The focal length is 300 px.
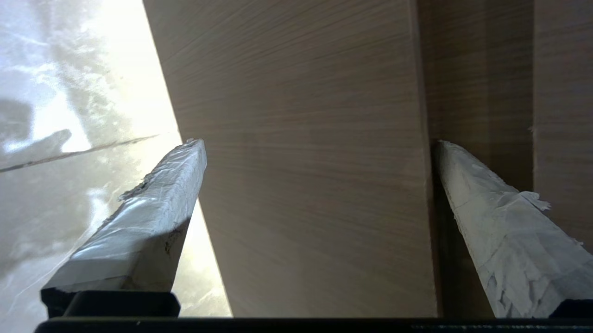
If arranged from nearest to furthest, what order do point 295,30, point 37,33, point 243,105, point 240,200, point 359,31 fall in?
1. point 359,31
2. point 295,30
3. point 243,105
4. point 240,200
5. point 37,33

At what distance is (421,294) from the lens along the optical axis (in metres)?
0.137

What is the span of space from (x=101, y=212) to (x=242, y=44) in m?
0.398

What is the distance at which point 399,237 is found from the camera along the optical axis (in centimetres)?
13.8

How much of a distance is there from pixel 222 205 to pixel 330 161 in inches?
6.35

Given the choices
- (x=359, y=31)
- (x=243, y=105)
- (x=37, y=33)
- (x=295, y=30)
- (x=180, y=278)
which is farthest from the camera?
(x=180, y=278)

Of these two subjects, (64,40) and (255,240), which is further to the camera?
(64,40)

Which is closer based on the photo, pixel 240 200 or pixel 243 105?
pixel 243 105

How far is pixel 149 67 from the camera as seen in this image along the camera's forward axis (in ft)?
1.551

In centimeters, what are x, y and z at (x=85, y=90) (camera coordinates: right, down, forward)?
(-30.4, -11.3, 42.2)

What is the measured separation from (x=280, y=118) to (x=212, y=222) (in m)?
0.182

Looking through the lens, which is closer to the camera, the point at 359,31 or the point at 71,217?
the point at 359,31

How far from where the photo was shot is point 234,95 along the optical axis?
0.669ft

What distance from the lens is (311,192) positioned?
0.578ft

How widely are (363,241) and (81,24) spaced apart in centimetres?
48.9

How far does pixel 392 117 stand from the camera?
122 mm

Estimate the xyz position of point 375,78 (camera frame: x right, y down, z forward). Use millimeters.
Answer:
(31, -37, 122)

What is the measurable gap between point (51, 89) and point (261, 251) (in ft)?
1.241

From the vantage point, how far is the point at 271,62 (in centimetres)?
16.4

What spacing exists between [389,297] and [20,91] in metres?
0.491

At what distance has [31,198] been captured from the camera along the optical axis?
392mm

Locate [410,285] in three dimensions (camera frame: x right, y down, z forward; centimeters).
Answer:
(5.2, 5.4, 14.1)

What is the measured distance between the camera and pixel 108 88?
0.440 metres
